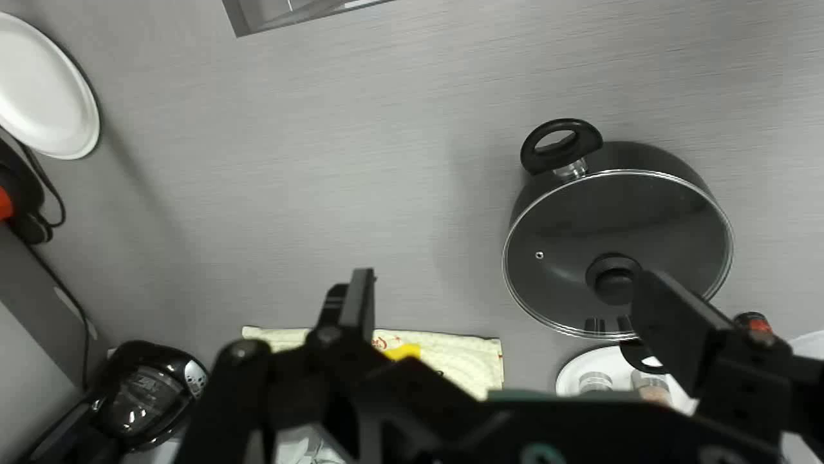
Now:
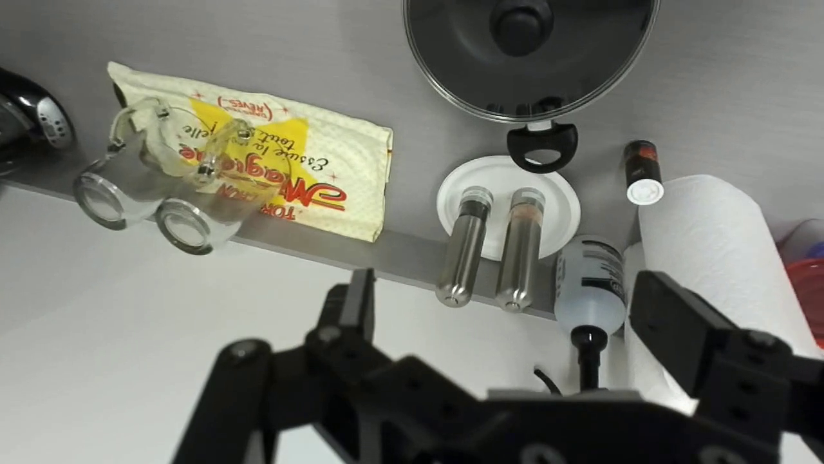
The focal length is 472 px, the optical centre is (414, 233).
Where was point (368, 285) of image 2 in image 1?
on the gripper
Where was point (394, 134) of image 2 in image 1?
[502, 342]
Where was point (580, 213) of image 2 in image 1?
hidden
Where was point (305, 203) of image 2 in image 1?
hidden
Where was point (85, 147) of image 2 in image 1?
hidden
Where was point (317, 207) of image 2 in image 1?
hidden
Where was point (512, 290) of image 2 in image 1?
out of view
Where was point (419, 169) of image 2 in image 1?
[530, 366]
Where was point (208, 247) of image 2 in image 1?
out of view
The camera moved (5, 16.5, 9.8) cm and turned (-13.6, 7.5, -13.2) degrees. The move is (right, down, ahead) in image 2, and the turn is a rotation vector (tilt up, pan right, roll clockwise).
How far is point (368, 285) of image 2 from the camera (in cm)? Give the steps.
Same point in image 1: it moves with the camera, so can't triangulate
Estimated depth ~ 14.3 cm
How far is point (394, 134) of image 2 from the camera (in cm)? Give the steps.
Same point in image 1: (502, 342)
Lens distortion: small
Corrected for the turn = (502, 342) rotated by (13.6, -7.5, 13.2) degrees = (425, 238)
Shift in y = 238 - 134 = 104 px
Pixels from centre = 238 - 233 = 5 px
Depth = (focal length * move down - pixels from centre * move ahead) / shift = (472 * 16.5 - 5 * 9.8) / 104 = (7788 - 49) / 104 = 7739 / 104 = 74.4 cm
